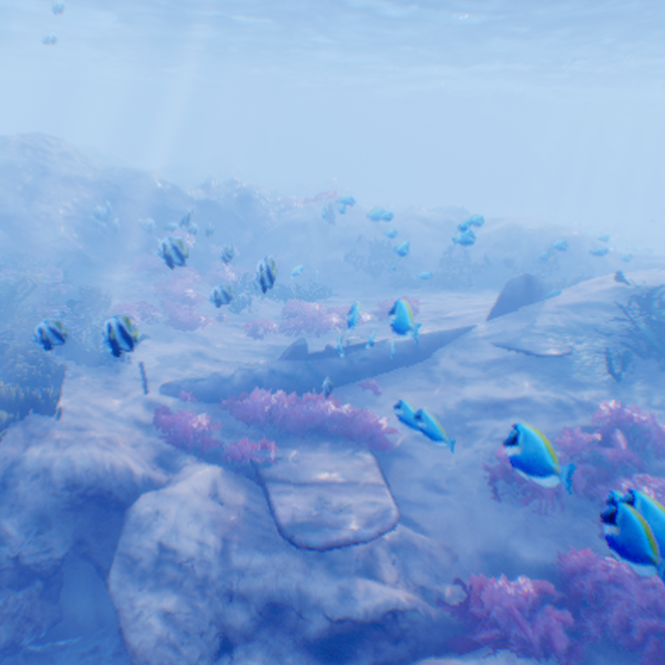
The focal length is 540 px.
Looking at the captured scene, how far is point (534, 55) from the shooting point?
40308 mm

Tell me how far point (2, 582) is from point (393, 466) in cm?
709

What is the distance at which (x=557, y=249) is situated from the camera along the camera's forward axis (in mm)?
15858

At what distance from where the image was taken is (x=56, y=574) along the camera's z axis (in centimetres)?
896

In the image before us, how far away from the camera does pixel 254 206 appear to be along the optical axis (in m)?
26.3

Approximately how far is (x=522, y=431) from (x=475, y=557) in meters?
5.37

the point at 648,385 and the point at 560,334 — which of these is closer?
the point at 648,385

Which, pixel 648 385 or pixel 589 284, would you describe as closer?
pixel 648 385

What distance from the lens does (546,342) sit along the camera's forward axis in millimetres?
13544

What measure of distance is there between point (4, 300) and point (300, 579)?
12.0 meters

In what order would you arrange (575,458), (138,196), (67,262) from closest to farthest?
(575,458) < (67,262) < (138,196)

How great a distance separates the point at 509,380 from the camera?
12.6 m

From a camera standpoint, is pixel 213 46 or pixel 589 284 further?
pixel 213 46

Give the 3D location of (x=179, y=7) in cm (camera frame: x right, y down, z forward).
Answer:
(-869, -1830, 2923)

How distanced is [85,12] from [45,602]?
34.6m

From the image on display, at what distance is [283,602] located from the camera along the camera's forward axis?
26.8ft

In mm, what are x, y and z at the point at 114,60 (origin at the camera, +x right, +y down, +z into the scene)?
(-22203, -27662, 52137)

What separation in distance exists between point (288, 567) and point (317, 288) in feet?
48.8

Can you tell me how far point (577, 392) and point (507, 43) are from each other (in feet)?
105

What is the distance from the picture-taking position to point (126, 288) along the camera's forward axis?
1904 cm

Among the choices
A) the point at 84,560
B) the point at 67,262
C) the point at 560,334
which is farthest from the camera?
the point at 67,262

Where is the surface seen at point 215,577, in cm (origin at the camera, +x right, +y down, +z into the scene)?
(-182, 370, 821)

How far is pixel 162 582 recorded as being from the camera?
8036 mm
